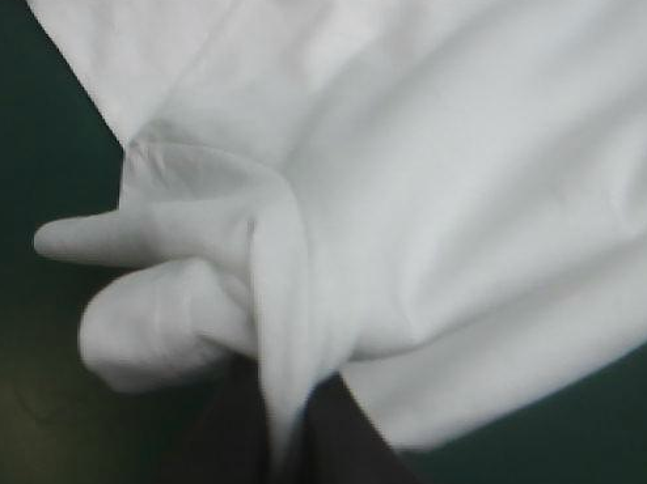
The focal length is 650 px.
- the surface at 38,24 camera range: 28.2 centimetres
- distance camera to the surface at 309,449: 9.1 centimetres
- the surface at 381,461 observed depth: 8.3 centimetres
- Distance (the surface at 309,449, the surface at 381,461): 1.2 centimetres
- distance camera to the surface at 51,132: 28.2 centimetres
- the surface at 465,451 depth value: 29.1 centimetres
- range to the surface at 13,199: 28.0 centimetres
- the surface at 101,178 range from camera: 28.1 centimetres
